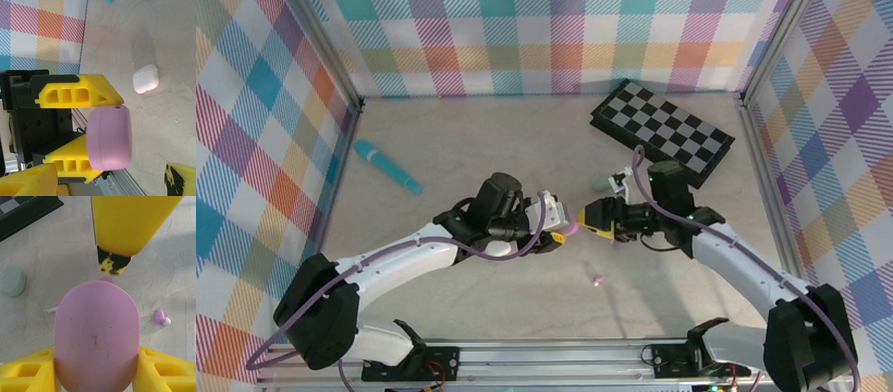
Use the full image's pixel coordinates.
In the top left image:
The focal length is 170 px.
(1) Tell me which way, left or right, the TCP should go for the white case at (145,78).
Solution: right
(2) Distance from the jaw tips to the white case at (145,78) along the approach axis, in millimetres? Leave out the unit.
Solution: 228
